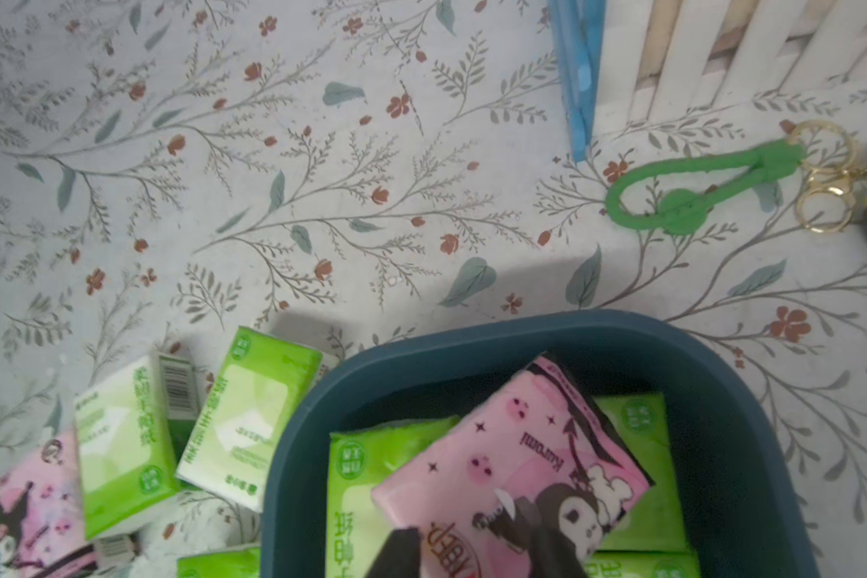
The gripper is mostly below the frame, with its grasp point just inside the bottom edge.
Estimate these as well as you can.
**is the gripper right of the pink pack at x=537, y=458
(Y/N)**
N

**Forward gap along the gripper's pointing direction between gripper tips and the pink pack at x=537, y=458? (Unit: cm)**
~2.7cm

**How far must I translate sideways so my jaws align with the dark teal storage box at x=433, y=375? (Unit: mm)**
left: 18mm

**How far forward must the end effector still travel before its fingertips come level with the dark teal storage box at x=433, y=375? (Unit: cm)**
~7.6cm

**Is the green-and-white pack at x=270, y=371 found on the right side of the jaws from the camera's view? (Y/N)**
N

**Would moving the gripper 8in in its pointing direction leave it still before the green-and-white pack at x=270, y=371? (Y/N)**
N

